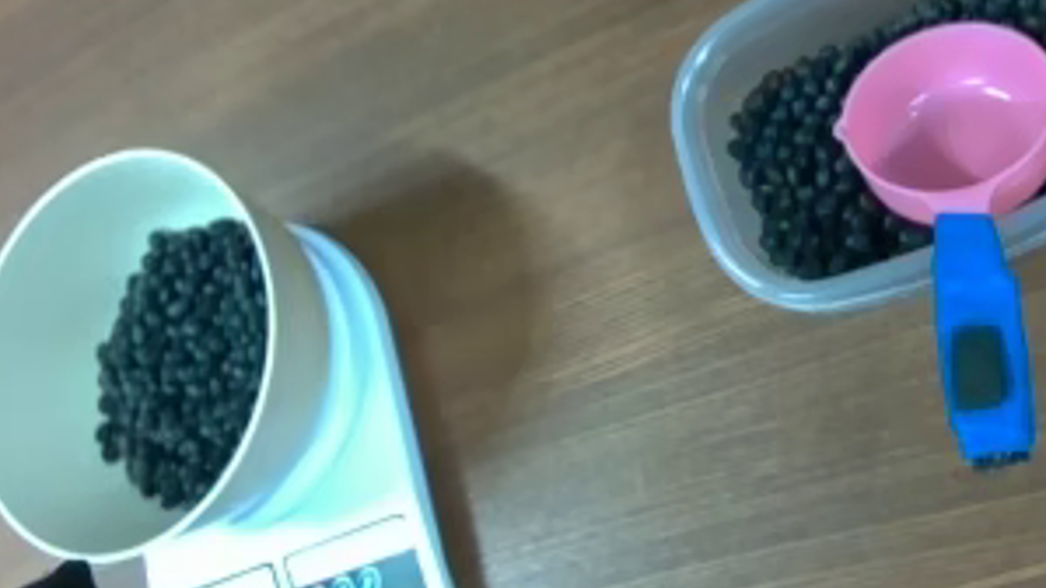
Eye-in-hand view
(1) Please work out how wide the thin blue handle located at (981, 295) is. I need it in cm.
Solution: approximately 2.5 cm
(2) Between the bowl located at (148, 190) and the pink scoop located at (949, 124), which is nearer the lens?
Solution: the pink scoop
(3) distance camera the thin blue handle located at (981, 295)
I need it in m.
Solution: approximately 0.345 m
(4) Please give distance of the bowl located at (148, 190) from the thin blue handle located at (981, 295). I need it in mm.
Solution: approximately 356 mm
